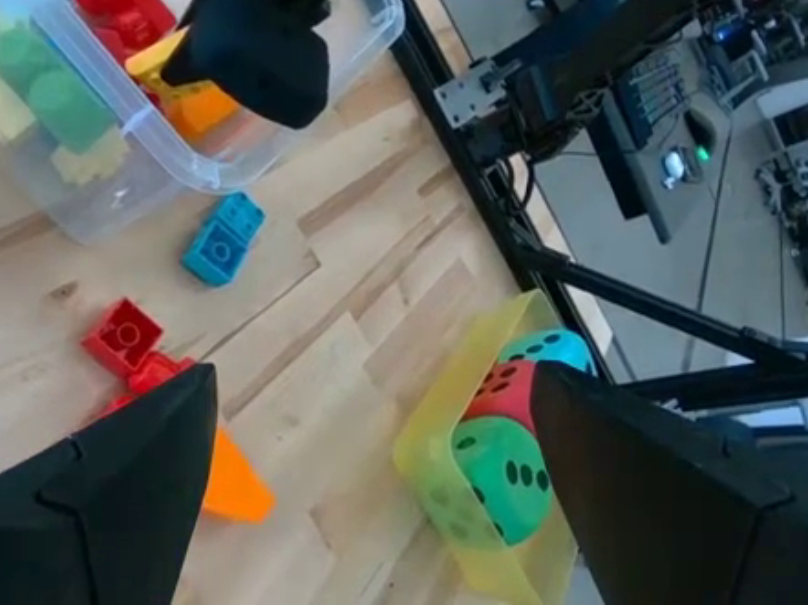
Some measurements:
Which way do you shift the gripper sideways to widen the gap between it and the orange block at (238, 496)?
Right
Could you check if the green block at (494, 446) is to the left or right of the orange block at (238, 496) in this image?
Right
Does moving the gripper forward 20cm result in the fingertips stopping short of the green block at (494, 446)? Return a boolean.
True
